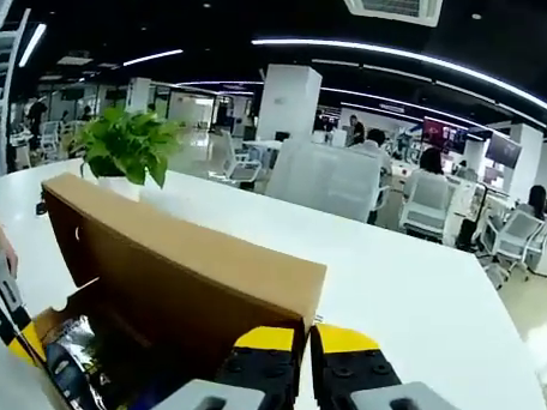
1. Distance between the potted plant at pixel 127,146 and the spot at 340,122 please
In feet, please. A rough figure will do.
16
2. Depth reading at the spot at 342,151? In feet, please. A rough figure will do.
3
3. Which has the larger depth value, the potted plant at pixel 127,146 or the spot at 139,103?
spot at 139,103
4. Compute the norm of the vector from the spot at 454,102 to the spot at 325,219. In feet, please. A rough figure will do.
18
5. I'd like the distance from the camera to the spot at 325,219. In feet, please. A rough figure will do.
3
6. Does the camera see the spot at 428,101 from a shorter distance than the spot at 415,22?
no
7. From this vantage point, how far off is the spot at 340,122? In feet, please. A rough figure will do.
16
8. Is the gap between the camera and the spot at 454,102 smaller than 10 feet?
no
